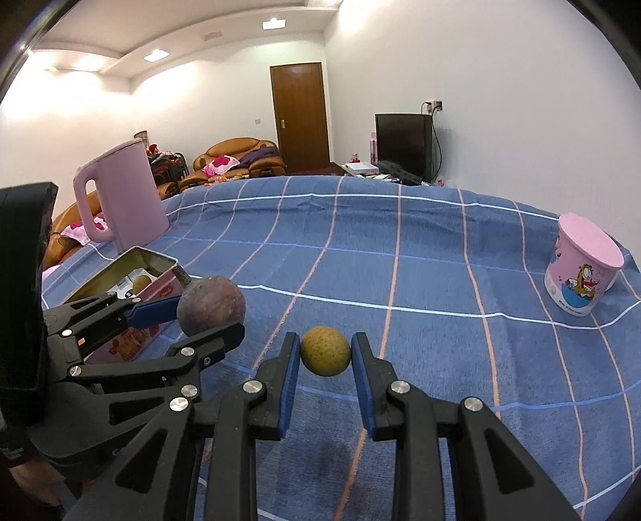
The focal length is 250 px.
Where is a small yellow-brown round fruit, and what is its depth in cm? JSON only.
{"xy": [325, 353], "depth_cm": 11.1}
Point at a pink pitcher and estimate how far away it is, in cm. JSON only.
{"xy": [125, 187], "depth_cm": 33.0}
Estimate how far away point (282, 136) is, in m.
3.695
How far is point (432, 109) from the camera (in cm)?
120.6
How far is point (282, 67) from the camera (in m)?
2.982
